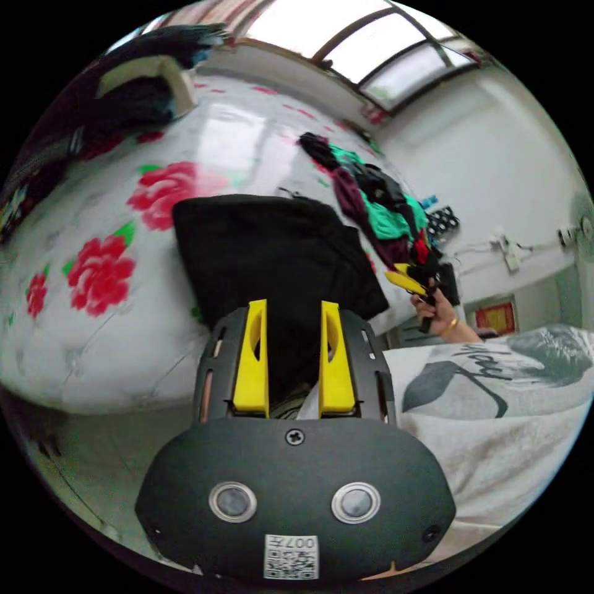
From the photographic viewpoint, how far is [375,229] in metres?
0.620

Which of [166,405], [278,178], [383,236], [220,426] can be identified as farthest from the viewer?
[383,236]

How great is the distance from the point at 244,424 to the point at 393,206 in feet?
2.994

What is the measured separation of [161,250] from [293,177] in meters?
0.474

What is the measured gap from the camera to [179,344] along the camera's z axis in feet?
0.765

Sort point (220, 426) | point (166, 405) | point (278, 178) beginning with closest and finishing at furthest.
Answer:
point (220, 426) < point (166, 405) < point (278, 178)

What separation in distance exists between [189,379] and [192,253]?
19.8 centimetres

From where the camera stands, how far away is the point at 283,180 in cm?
46.7

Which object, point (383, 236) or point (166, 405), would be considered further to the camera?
point (383, 236)

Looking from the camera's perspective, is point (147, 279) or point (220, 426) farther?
point (147, 279)

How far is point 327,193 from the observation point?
57.2 centimetres

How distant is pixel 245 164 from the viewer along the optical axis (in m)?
0.408

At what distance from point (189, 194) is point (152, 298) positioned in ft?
0.804

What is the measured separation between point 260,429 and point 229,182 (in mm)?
496

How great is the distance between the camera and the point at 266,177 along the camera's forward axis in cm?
43.2

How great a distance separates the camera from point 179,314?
0.245m

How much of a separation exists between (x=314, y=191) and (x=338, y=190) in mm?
141

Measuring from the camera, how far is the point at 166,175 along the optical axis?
274mm

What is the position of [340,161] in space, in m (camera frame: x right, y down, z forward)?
(0.199, -0.667, 0.657)

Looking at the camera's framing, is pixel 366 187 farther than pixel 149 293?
Yes

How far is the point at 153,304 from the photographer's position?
0.737 feet

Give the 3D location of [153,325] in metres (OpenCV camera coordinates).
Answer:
(-0.234, 0.038, 0.217)

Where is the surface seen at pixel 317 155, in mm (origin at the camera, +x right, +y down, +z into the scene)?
(84, -656, 616)
